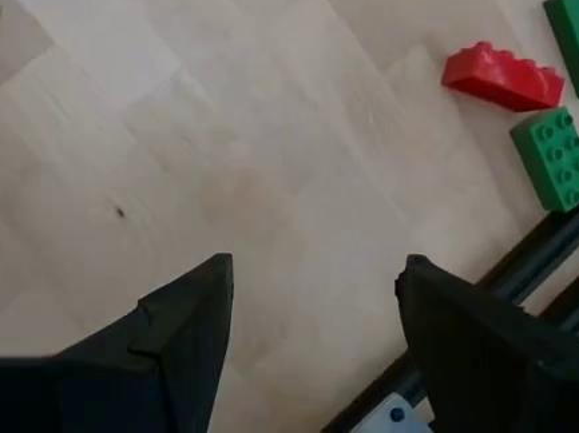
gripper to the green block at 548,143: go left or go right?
right
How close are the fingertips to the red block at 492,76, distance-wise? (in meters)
0.207
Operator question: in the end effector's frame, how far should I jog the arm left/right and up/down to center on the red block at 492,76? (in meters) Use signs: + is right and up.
[0.117, 0.032]
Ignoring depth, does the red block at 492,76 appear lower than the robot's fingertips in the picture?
no
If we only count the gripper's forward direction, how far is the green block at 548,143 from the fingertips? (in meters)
0.179
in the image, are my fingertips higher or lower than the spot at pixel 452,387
higher
